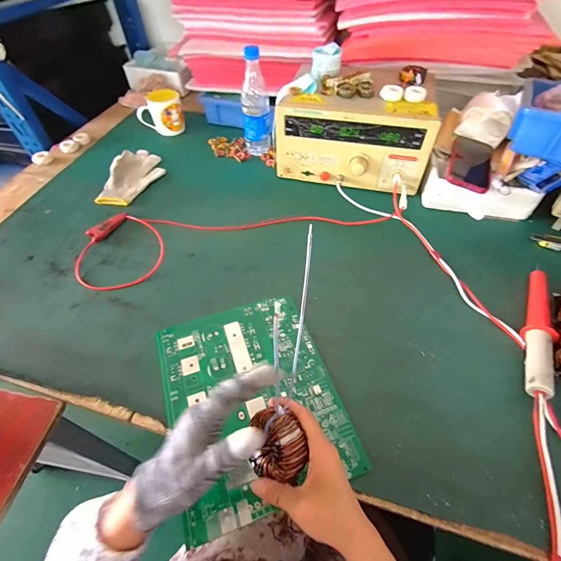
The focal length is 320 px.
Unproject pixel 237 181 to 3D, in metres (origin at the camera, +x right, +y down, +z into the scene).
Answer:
(-0.103, -0.240, 0.775)

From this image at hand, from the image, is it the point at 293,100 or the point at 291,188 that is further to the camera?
the point at 291,188

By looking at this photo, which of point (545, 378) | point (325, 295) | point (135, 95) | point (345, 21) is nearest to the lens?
point (545, 378)

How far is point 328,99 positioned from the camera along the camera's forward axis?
65.7cm

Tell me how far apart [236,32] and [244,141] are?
31.6 cm

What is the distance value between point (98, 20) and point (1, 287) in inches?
41.78

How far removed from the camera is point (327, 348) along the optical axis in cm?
52.0

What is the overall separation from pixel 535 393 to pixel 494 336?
0.089m

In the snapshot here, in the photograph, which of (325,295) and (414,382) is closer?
(414,382)

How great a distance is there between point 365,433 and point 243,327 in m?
0.233

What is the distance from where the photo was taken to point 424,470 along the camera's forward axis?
0.390 meters

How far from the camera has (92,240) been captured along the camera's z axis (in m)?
0.628

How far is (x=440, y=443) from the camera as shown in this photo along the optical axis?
40.8 cm

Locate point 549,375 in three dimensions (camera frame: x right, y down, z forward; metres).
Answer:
(0.346, 0.123, 0.413)

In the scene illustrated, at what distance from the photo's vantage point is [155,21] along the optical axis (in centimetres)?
114.1

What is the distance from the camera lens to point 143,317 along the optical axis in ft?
1.778

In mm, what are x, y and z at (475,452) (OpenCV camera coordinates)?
(243, 215, 400)

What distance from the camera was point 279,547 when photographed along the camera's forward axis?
45.5 centimetres

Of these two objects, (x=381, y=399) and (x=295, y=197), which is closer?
(x=381, y=399)

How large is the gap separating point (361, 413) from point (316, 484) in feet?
0.540

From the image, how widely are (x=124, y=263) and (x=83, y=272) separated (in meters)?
0.070

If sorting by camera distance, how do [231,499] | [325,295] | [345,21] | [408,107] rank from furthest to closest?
[345,21]
[408,107]
[325,295]
[231,499]

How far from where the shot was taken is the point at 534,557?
0.339m
